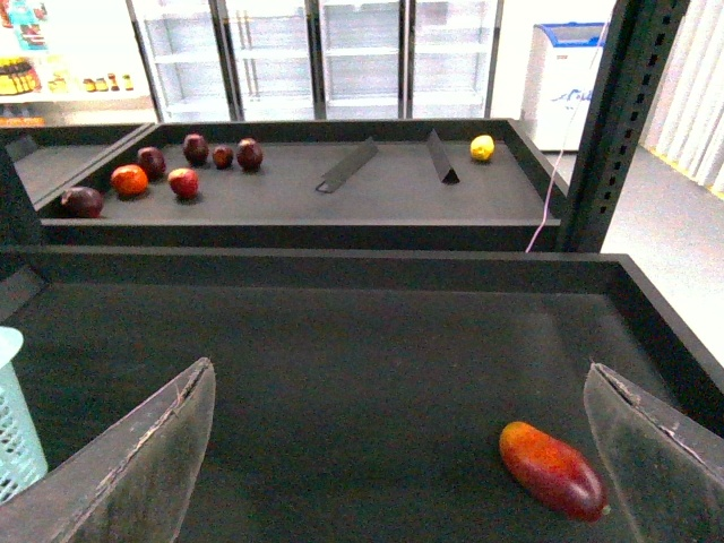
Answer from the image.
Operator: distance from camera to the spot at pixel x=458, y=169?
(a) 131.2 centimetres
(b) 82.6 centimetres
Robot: a
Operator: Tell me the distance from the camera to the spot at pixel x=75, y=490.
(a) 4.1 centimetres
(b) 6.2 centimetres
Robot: b
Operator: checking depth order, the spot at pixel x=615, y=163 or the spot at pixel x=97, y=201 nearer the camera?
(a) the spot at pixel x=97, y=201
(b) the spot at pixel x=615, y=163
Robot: b
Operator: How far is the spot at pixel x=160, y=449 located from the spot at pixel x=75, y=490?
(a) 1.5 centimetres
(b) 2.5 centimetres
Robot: a
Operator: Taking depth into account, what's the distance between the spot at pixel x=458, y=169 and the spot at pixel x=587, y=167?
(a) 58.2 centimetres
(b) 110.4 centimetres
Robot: a
